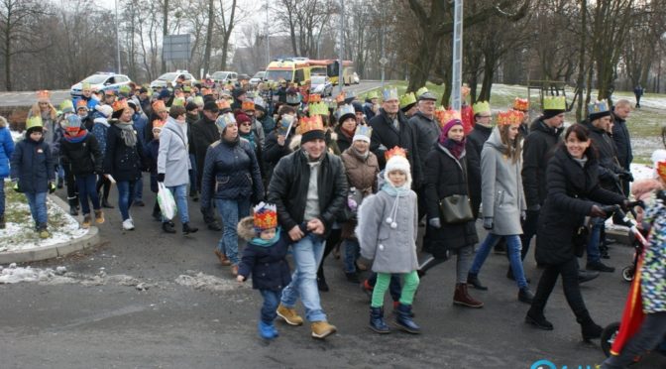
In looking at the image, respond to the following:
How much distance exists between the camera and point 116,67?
66.9 m

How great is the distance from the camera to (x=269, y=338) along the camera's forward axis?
212 inches

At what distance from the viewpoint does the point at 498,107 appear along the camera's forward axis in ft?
112

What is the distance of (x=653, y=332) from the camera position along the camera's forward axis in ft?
13.7

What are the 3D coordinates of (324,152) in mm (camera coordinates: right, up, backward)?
(-75, 286, -5656)

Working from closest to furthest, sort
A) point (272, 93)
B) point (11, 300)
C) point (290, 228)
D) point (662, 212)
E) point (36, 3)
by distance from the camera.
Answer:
point (662, 212) < point (290, 228) < point (11, 300) < point (272, 93) < point (36, 3)

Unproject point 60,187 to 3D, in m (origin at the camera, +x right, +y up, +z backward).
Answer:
(-5.41, -0.07, -12.64)

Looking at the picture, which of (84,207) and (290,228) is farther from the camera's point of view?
(84,207)

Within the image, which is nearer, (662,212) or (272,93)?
(662,212)

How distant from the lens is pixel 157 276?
23.9ft

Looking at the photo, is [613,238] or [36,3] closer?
[613,238]

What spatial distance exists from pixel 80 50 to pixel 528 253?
205 feet

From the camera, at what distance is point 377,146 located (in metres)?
8.05

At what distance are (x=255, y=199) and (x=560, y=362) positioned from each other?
3873 mm

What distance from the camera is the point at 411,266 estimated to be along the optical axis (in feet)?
18.0

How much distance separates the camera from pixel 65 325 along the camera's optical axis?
5738 millimetres

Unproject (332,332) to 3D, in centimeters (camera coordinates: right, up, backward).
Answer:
(0, -125, -536)

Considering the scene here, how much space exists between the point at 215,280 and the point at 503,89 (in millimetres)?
45425

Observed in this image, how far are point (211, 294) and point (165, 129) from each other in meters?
3.06

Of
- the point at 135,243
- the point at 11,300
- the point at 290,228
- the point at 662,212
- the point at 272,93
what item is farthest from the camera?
the point at 272,93

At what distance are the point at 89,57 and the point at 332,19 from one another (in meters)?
28.4

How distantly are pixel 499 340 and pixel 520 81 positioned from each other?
66.4 meters

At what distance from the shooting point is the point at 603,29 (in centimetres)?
1897
